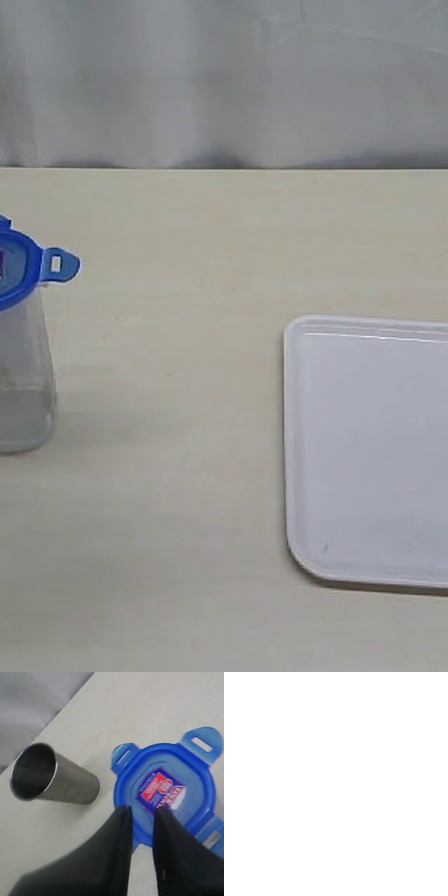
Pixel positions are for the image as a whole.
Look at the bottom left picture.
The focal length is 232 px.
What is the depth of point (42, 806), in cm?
48.2
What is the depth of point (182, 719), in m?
0.39
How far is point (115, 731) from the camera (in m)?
0.45
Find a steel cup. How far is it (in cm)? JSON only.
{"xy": [52, 780], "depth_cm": 30.7}
